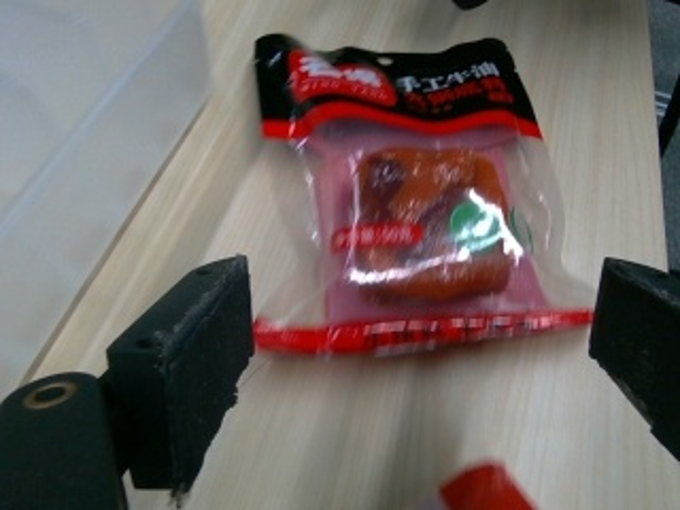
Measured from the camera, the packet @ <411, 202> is fifteen centimetres away.
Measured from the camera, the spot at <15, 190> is eighteen centimetres away.
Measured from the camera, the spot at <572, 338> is fifteen centimetres away.
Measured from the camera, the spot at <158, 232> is seventeen centimetres away.
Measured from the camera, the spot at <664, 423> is seven centimetres away.
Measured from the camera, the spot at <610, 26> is twenty-three centimetres away.
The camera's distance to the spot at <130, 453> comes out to seven centimetres.
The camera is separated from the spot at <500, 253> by fourteen centimetres.
